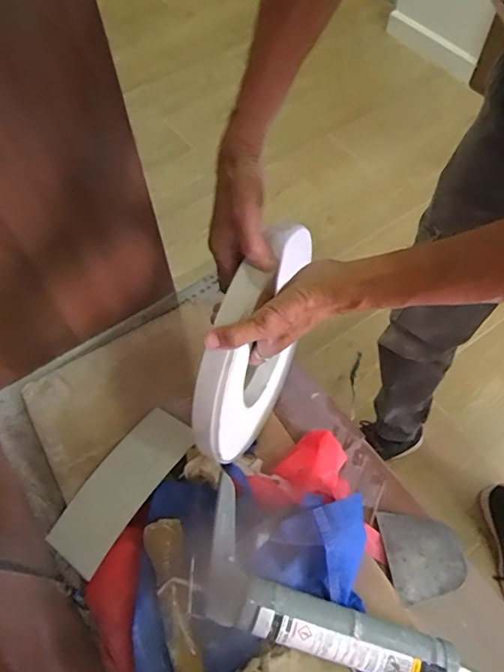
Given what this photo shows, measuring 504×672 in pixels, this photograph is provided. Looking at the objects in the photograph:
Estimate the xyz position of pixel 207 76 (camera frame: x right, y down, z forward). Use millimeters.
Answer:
(-172, -1000, 1903)

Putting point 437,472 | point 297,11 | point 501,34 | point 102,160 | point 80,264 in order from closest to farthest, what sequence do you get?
point 297,11, point 102,160, point 80,264, point 437,472, point 501,34

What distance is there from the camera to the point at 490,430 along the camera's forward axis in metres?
1.12

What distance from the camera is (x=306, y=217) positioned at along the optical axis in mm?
1455

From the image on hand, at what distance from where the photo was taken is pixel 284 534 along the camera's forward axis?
54.7cm

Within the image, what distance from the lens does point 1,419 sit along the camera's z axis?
71.8 cm

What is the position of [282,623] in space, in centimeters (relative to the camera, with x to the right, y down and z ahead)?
(3.1, 29.5, 50.6)

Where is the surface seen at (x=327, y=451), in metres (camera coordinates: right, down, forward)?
(0.094, 0.144, 0.615)

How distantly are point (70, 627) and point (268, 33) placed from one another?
1.993 feet

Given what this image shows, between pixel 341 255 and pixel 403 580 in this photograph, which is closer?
pixel 403 580

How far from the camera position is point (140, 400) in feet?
2.33

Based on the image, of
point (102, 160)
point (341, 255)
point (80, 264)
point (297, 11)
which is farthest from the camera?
point (341, 255)

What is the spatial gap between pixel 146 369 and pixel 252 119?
411 mm

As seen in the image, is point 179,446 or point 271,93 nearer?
point 271,93

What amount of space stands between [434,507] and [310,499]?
0.61 metres

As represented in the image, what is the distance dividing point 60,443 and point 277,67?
544 millimetres

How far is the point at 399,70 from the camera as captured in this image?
1.71m

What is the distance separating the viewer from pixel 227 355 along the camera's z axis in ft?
1.46

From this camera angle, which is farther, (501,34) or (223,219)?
(501,34)

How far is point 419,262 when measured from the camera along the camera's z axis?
393 mm

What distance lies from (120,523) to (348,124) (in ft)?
4.89

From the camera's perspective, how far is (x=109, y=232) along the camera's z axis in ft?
2.07

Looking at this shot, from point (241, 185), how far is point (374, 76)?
1525mm
